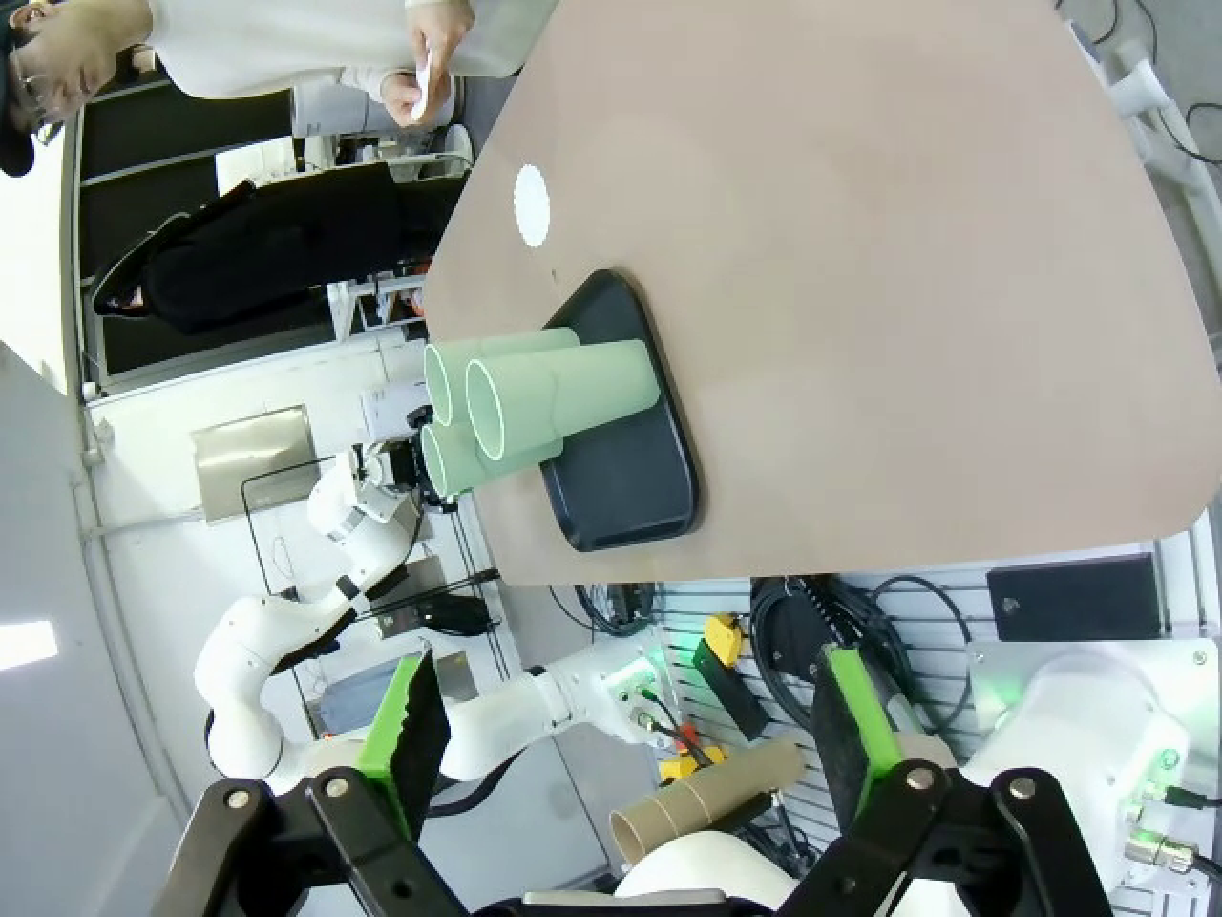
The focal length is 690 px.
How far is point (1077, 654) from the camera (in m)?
0.44
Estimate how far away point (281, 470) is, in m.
4.05
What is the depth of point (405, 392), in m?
4.45
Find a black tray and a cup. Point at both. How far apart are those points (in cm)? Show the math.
Black tray: at (621, 482), depth ≈ 73.3 cm
Cup: at (527, 400), depth ≈ 54.6 cm
Difference across the image ≈ 10.2 cm
Depth difference = 73.3 - 54.6 = 18.7 cm
Total distance = √(difference across the image² + depth difference²) = √(10.2² + 18.7²) = 21.3 cm
